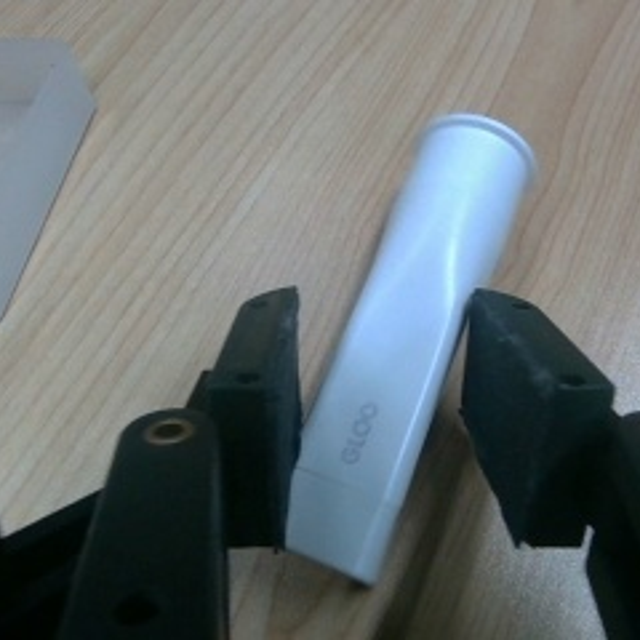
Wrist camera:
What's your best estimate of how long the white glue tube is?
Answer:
90 mm.
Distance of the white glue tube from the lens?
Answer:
109 mm.
